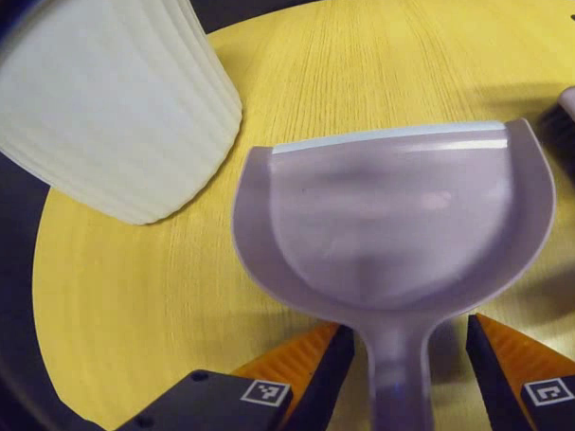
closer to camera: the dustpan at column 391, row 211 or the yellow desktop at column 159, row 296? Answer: dustpan
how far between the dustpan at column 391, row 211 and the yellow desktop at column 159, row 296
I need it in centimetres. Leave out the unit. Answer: 21.3
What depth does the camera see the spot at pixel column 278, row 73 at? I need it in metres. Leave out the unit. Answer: 0.307
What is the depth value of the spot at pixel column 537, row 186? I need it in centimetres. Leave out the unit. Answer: 12.4
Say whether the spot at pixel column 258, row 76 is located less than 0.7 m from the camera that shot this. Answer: Yes
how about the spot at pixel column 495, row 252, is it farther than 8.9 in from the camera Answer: No
